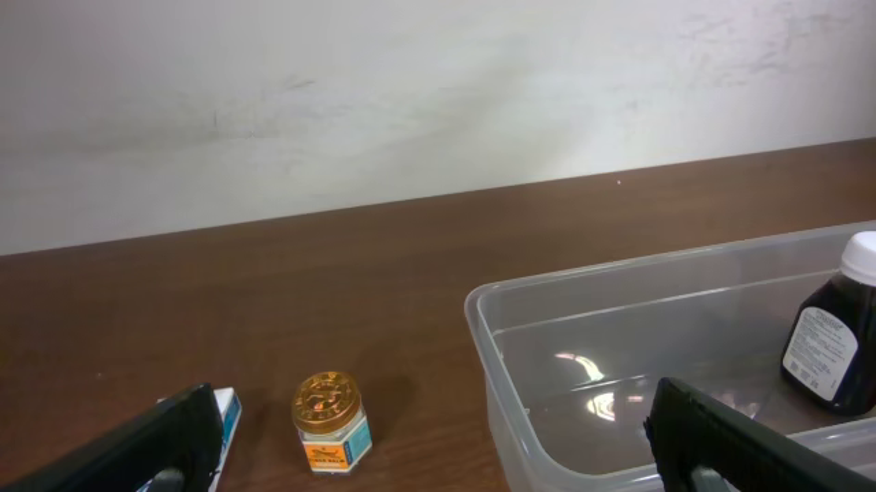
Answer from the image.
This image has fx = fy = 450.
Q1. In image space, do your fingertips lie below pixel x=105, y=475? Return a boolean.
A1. False

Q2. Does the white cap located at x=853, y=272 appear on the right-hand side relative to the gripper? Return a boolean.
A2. True

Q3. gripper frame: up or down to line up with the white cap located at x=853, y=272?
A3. Down

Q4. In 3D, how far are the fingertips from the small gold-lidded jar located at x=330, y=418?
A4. About 6.8 inches

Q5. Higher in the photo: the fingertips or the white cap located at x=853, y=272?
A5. The white cap located at x=853, y=272

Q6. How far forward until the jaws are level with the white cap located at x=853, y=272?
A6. About 5.8 inches

